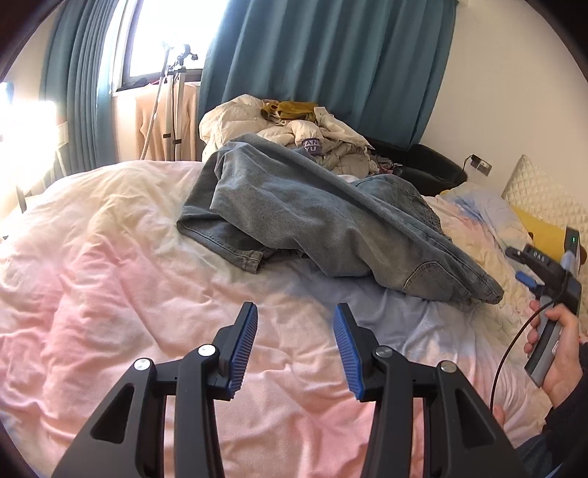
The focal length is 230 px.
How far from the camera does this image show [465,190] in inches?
33.36

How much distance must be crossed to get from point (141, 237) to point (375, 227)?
36.0 cm

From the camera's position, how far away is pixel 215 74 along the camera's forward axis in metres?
0.957

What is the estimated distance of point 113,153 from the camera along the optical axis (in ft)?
3.529

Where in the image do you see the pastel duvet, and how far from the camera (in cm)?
(110, 279), 21.9 cm

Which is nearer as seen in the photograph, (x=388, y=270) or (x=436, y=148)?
(x=388, y=270)

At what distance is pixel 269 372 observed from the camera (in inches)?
8.07

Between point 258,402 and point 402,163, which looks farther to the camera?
point 402,163

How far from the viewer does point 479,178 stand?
1091 millimetres

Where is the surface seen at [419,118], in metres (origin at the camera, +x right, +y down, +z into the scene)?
(1.063, -1.122, 1.434)

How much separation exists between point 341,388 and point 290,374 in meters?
0.058

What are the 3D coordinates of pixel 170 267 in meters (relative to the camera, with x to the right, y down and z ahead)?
(-0.165, 0.022, 0.271)

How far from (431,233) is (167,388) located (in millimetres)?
405

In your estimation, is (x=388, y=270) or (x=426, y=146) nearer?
(x=388, y=270)

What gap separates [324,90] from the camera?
47.12 inches

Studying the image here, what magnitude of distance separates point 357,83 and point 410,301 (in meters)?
1.525

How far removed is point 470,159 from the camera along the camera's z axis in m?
1.121

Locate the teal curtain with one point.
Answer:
(323, 55)

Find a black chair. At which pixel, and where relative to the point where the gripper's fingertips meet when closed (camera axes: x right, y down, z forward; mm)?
[422, 161], offset (1022, -742, 1340)

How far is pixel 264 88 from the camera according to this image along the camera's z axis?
1.112m
